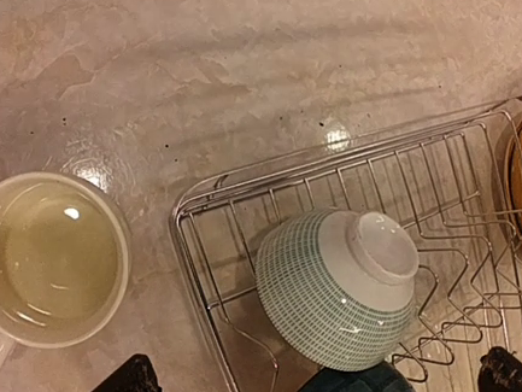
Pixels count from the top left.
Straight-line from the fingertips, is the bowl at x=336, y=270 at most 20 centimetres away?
yes
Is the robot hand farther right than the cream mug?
yes
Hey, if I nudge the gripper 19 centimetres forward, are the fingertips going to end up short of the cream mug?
no
